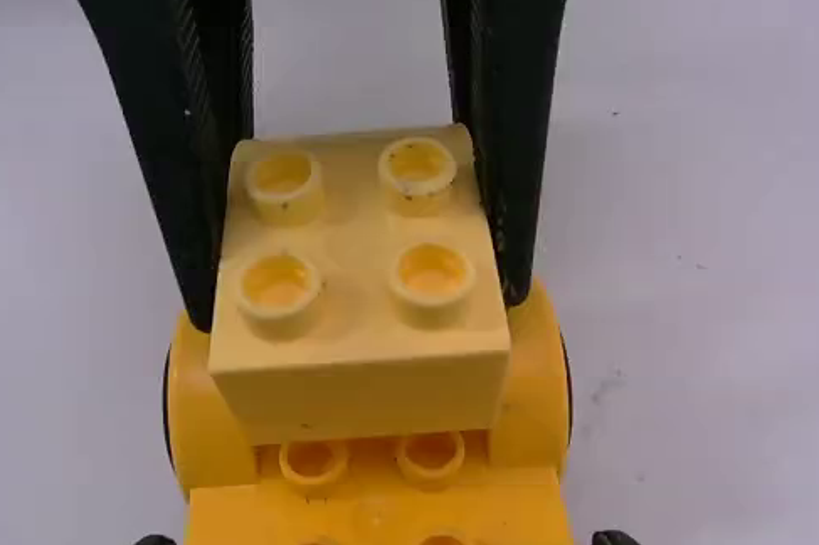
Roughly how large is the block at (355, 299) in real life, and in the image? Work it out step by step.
Physical size ~ 4.1 cm
Edges: (343, 134), (365, 436)
Size in pixels = sqrt((365 - 343)**2 + (436 - 134)**2) = 303 px
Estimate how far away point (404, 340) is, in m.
0.07
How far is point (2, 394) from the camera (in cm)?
13.0
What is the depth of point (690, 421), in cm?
12.2
